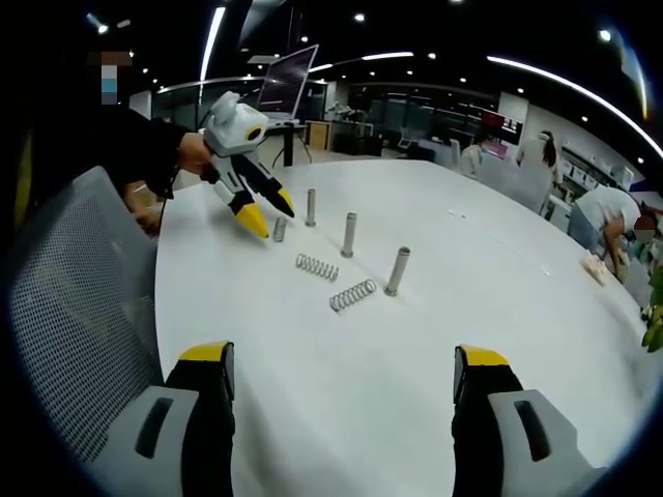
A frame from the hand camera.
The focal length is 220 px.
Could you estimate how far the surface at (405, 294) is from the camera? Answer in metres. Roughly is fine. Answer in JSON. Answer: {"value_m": 0.24}
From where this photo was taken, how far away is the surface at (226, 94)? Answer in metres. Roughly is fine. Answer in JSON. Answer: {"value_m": 0.19}
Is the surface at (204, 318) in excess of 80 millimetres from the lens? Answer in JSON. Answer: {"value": true}
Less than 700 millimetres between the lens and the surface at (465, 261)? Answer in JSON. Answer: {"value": true}
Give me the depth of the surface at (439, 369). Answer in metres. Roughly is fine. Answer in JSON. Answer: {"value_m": 0.16}
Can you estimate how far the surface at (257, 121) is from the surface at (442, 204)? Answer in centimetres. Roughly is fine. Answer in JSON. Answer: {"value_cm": 47}
